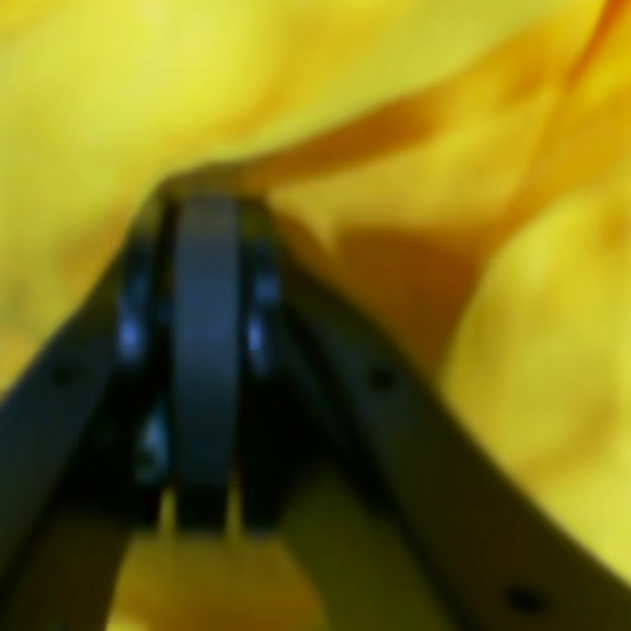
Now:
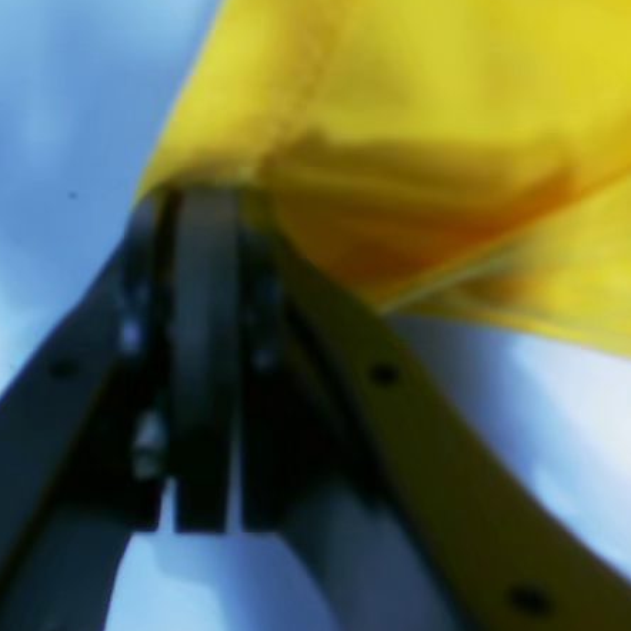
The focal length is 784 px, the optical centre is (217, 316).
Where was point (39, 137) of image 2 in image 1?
out of view
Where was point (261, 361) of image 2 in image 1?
on the gripper
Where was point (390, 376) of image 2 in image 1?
on the gripper
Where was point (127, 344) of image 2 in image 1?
on the gripper
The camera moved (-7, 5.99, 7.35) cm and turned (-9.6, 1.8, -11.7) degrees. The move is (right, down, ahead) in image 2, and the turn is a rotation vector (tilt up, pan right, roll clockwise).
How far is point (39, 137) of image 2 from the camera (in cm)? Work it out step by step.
Match in image 1: out of view, so can't triangulate
Depth by eye: about 16.5 cm
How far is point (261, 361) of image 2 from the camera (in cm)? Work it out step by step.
Match in image 1: it moves with the camera, so can't triangulate
Depth by eye: about 9.2 cm
